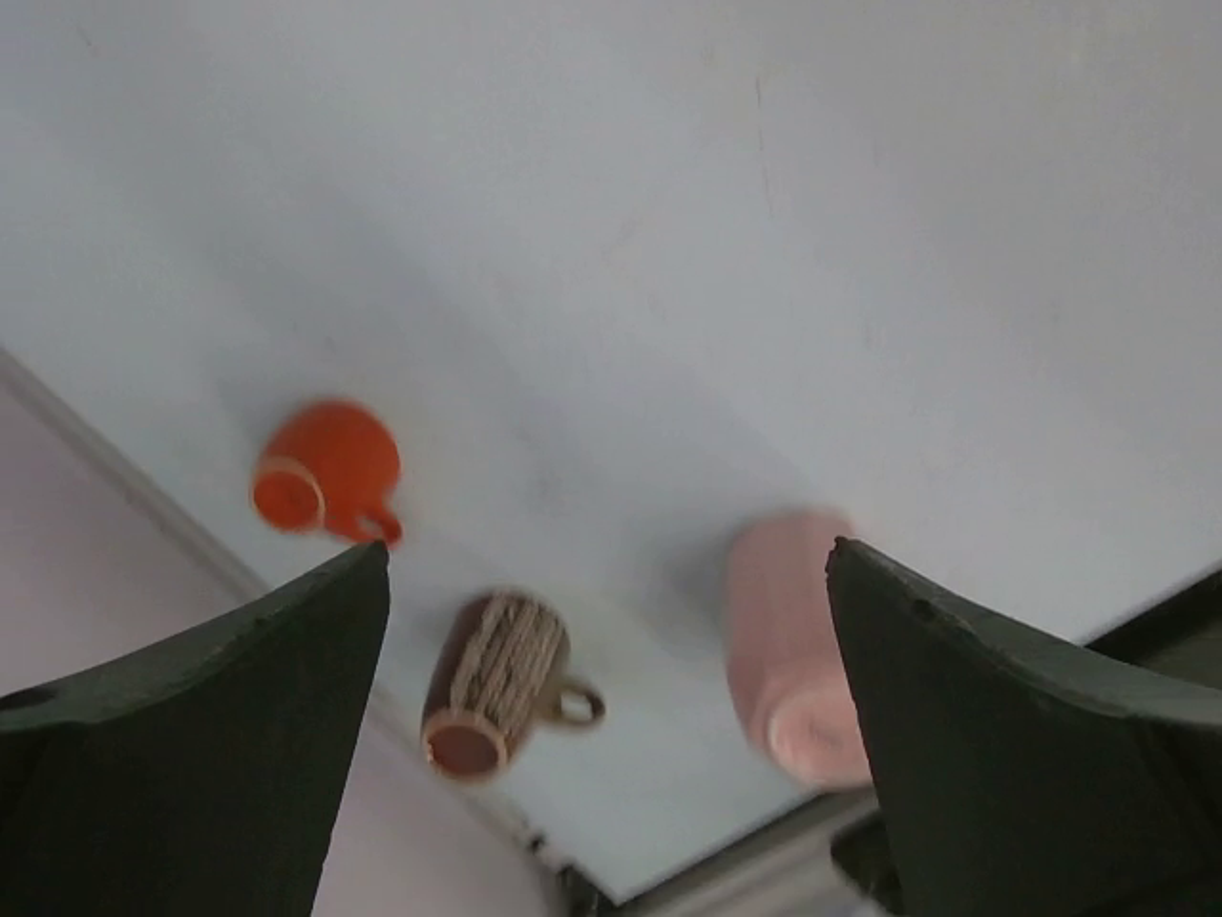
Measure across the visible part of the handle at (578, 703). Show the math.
Actual size ≈ 2.7 cm
Edge pixels: (560, 727), (591, 688)
Size in pixels = √((591 − 560)² + (727 − 688)²) = 50 px
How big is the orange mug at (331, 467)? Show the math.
Actual size ≈ 6.7 cm
Edge pixels: (260, 457), (398, 478)
Size in pixels = √((398 − 260)² + (478 − 457)²) = 140 px
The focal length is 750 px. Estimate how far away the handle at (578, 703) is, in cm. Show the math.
Distance = focal length × actual size ÷ size in pixels = 750 × 2.7 ÷ 50 = 40.5 cm
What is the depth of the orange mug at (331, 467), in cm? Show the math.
Distance = focal length × actual size ÷ size in pixels = 750 × 6.7 ÷ 140 = 35.9 cm
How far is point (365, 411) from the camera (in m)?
0.38
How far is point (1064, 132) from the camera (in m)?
0.29
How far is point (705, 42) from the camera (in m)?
0.30
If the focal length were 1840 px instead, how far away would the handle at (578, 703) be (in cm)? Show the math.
Distance = focal length × actual size ÷ size in pixels = 1840 × 2.7 ÷ 50 = 99.4 cm
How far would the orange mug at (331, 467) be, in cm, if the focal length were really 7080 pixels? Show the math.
Distance = focal length × actual size ÷ size in pixels = 7080 × 6.7 ÷ 140 = 338.8 cm
